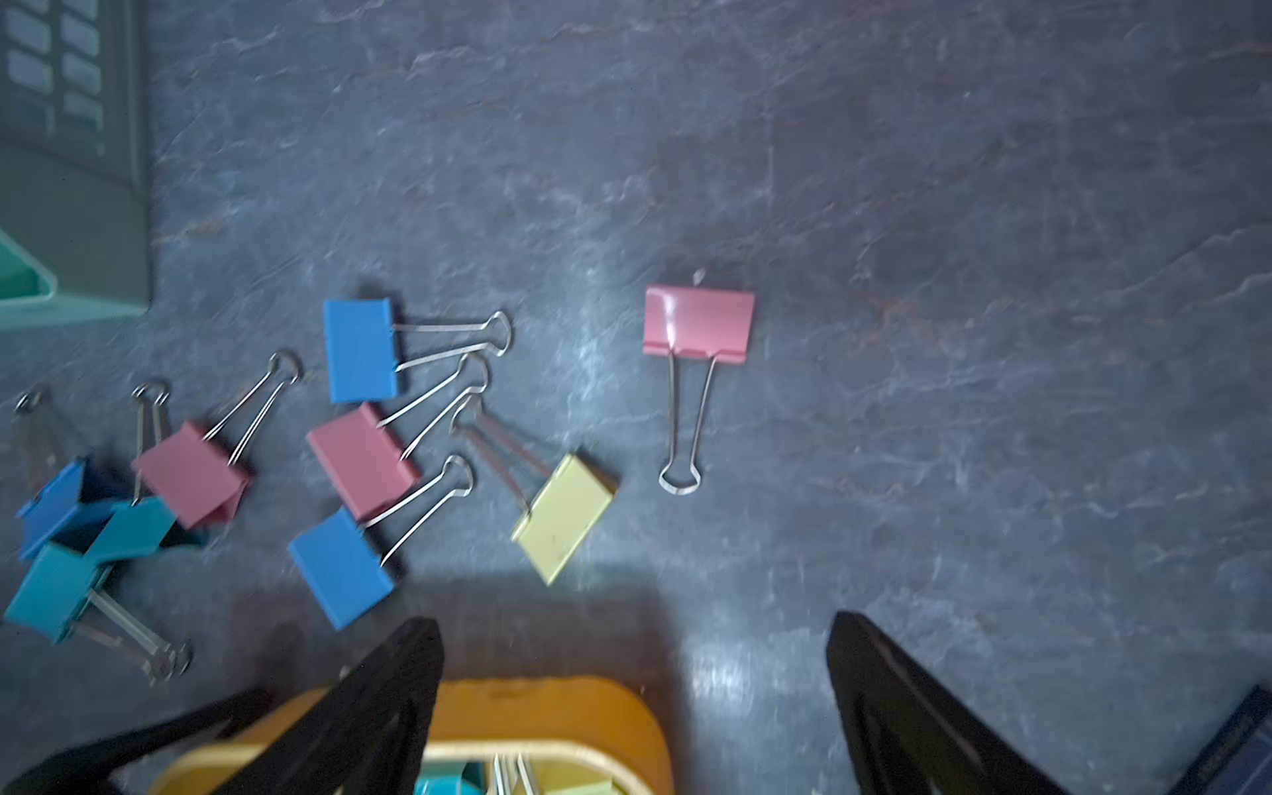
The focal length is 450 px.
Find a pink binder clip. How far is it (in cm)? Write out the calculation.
Location: (695, 321)
Edges: (683, 494), (701, 288)
Span in pixels = sqrt((701 - 683)^2 + (494 - 288)^2) = 207 px
True span: about 9.7 cm
Distance = focal length * true span / span in pixels = 450 * 9.7 / 207 = 21.1 cm
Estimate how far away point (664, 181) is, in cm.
23.4
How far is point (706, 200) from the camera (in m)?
0.231
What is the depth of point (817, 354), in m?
0.222
